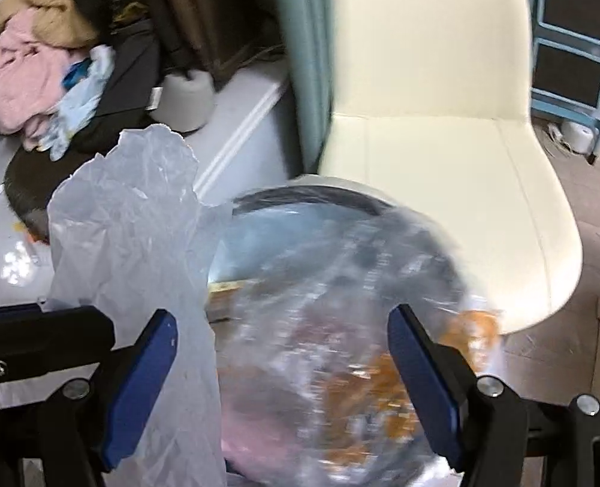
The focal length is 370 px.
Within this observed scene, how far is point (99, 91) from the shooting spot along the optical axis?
47.2 cm

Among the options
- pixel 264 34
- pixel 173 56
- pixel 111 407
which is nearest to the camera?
pixel 111 407

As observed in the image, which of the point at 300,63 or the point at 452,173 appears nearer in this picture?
the point at 300,63

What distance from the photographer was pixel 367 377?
197 mm

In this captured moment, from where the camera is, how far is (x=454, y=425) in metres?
0.069

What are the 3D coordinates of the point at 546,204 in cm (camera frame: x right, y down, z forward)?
(41.4, -5.9, 51.2)

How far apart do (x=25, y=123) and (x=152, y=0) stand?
0.333m

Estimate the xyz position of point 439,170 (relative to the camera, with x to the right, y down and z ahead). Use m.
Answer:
(0.241, -0.123, 0.593)

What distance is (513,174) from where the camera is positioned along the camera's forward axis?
56.1cm

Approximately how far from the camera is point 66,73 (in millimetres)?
487

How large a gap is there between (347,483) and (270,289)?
0.129 m

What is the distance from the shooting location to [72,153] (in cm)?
49.7

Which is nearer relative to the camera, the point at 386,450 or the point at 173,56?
the point at 386,450

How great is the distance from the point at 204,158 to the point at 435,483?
18.13 inches

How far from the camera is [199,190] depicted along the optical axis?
1.536ft

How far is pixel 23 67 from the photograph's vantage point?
0.436 m

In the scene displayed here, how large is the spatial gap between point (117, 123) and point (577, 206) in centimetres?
133.7

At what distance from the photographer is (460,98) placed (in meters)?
0.625

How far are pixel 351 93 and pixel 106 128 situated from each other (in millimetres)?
438

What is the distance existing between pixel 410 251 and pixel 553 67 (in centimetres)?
120.8

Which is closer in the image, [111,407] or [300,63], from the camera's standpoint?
[111,407]

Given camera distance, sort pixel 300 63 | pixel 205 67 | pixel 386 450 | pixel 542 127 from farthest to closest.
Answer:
pixel 542 127 → pixel 300 63 → pixel 205 67 → pixel 386 450

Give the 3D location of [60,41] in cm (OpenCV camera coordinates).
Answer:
(-40.0, -33.7, 44.8)
